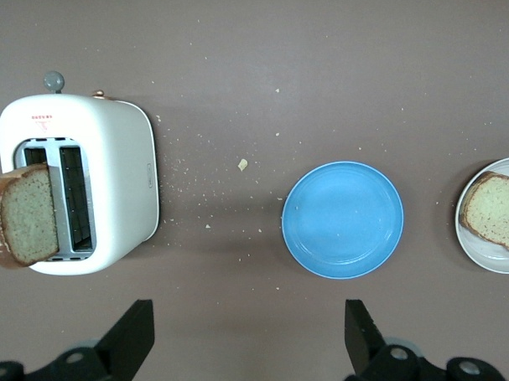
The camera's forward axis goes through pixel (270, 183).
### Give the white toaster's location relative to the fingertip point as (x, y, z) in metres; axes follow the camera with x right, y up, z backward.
-0.193, 0.110, -0.211

